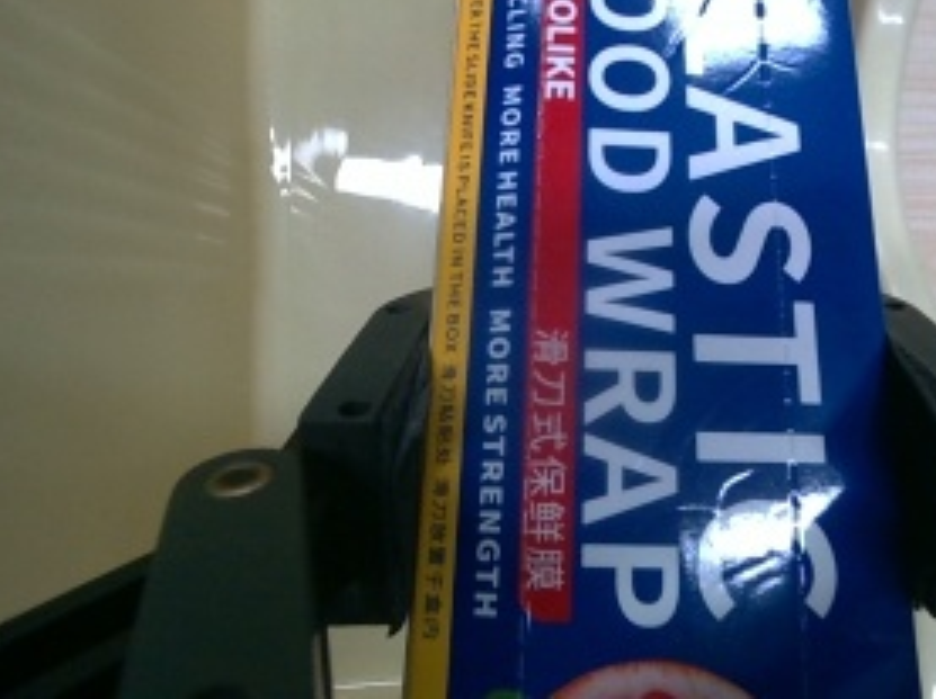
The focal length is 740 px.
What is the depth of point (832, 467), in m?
0.083
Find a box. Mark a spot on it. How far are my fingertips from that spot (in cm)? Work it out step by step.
Where the fingertips would meet: pixel (630, 342), depth ≈ 11.4 cm
Box: pixel (660, 555), depth ≈ 7.8 cm
Ahead = object depth − fingertip depth = 7.8 − 11.4 = -3.6 cm
Right of the fingertips ≈ 0.0 cm
Down from the fingertips ≈ 2.0 cm
Total distance = √(ahead² + right² + down²) = √((-3.6)² + 0.0² + 2.0²) = 4.1 cm
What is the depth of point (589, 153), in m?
0.093
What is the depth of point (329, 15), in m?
0.256
